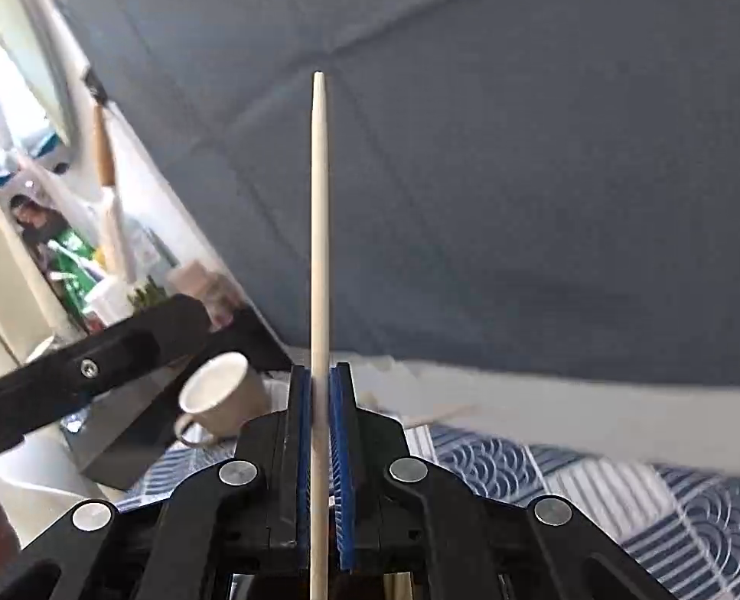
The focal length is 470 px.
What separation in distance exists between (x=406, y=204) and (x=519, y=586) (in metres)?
0.300

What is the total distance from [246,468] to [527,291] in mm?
291

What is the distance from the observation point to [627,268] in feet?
0.869

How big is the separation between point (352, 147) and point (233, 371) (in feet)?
1.049

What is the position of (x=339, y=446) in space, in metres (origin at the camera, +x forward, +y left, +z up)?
(0.093, 0.006, -0.030)

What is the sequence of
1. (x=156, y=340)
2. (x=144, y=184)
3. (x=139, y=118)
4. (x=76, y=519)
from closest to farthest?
(x=76, y=519)
(x=156, y=340)
(x=139, y=118)
(x=144, y=184)

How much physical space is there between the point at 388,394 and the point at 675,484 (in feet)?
1.035

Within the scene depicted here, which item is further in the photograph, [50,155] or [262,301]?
[50,155]

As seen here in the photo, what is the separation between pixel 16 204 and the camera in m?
0.942

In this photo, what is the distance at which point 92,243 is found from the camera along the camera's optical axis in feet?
3.236

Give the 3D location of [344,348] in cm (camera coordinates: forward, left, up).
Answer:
(57.7, 3.0, -5.9)

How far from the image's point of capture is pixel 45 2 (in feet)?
1.436

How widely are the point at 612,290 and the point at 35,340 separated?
3.984ft

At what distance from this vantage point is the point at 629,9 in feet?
0.532

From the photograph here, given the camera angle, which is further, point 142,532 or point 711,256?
point 711,256

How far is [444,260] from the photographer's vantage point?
363 mm

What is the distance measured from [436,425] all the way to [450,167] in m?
0.238

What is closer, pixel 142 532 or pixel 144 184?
pixel 142 532

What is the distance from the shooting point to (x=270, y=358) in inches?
27.54

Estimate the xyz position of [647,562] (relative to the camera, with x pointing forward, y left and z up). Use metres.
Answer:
(0.225, -0.180, -0.167)

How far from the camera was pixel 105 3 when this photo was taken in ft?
1.222

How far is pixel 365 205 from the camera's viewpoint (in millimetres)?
373

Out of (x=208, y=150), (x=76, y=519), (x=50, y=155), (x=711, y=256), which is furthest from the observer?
(x=50, y=155)
